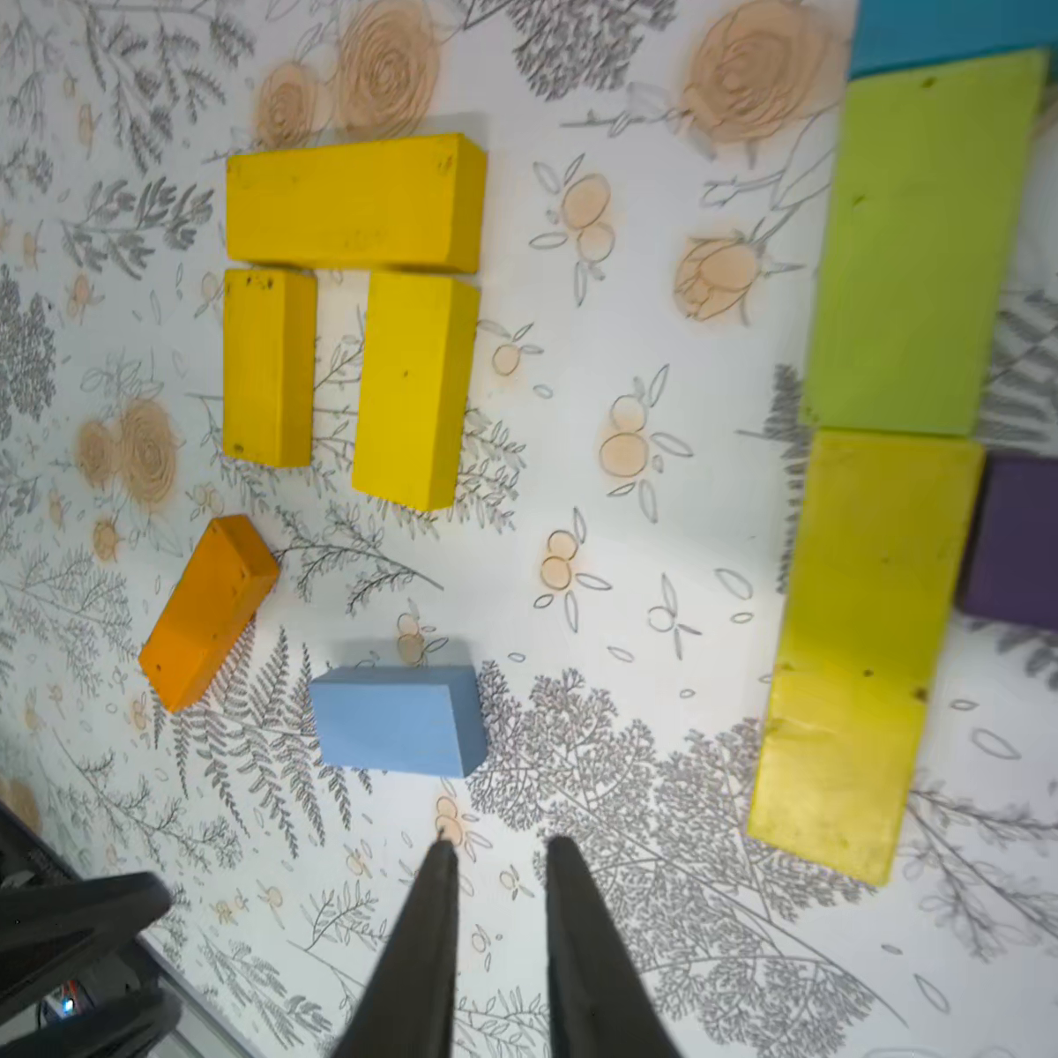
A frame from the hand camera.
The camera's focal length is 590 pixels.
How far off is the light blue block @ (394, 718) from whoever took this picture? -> 188 millimeters
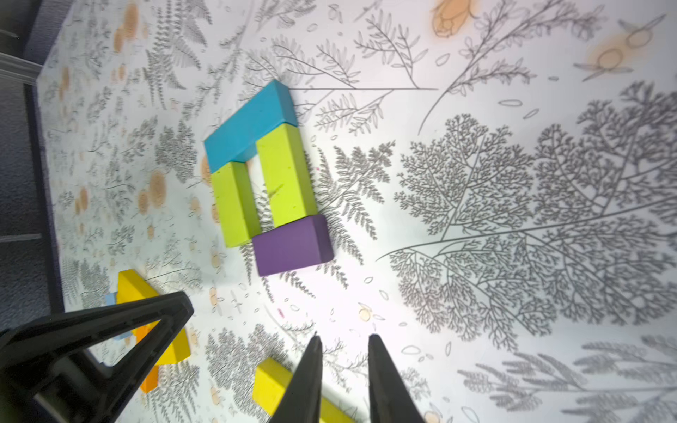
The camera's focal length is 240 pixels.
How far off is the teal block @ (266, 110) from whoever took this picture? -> 162 millimeters
